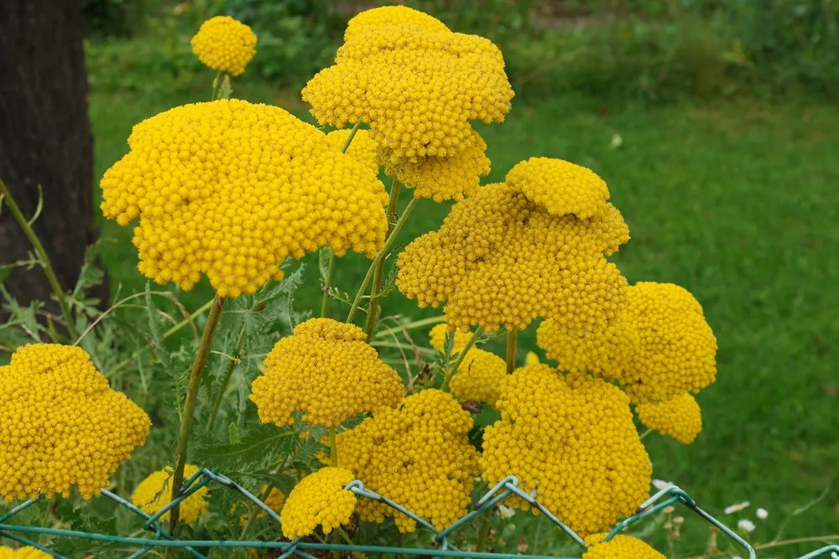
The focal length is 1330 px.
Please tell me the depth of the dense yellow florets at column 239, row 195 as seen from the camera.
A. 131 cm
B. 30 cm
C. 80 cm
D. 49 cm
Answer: D.
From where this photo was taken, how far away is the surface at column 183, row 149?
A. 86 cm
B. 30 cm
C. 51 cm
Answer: C.
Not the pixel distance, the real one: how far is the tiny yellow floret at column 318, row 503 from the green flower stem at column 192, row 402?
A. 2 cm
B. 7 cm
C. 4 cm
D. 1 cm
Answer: B.
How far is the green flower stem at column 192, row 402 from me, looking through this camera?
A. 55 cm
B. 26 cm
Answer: A.
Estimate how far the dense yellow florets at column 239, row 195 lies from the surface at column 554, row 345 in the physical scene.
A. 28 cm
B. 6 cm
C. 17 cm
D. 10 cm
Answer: C.
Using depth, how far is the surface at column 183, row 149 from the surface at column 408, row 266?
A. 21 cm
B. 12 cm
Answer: B.
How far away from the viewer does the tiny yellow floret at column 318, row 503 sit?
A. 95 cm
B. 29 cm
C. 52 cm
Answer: C.
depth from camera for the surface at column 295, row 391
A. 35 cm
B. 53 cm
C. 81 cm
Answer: B.
